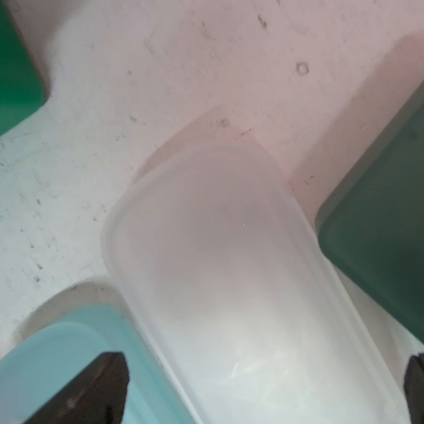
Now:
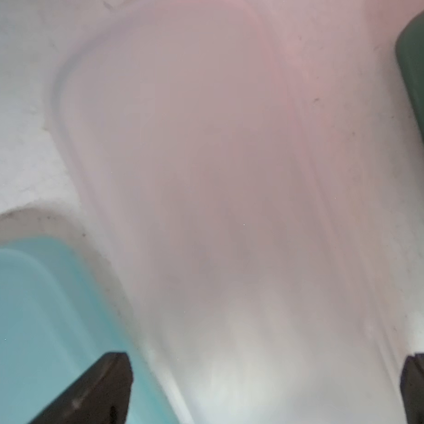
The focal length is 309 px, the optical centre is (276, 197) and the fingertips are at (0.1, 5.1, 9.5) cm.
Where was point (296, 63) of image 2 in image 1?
[290, 149]
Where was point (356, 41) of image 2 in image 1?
[343, 123]
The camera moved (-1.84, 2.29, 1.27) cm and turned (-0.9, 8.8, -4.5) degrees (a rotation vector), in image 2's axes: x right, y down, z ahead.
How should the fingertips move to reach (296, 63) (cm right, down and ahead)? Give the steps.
Match in image 1: (290, 149)
Lens distortion: small
With the camera's turn undone = (290, 149) rotated by (0.9, -8.8, 4.5) degrees = (246, 143)
Parallax in y = 143 - 63 = 80 px
Pixels from centre = 143 - 197 = -54 px
Depth = (focal length * move down - pixels from centre * move ahead) / parallax = (309 * 2.29 - (-54) * 1.27) / 80 = (707.61 - (-68.58)) / 80 = 776.19 / 80 = 9.7 cm
Right of the camera ~ 0.6 cm
Down from the camera ~ -3.9 cm
From the fingertips = (right, down, depth) - fingertips = (0.6, -3.9, 9.7) - (0.1, 5.1, 9.5) = (0.5, -9.0, 0.2) cm
If I closed now, would that point be between the fingertips? no
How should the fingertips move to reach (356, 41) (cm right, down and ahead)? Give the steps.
Match in image 1: (343, 123)
Lens distortion: small
With the camera's turn undone = (343, 123) rotated by (0.9, -8.8, 4.5) degrees = (300, 123)
Parallax in y = 123 - 41 = 82 px
Pixels from centre = 123 - 197 = -74 px
Depth = (focal length * move down - pixels from centre * move ahead) / parallax = (309 * 2.29 - (-74) * 1.27) / 82 = (707.61 - (-93.98)) / 82 = 801.59 / 82 = 9.8 cm
Right of the camera ~ 2.5 cm
Down from the camera ~ -4.6 cm
From the fingertips = (right, down, depth) - fingertips = (2.5, -4.6, 9.8) - (0.1, 5.1, 9.5) = (2.4, -9.7, 0.3) cm
If I closed now, would that point be between the fingertips? no
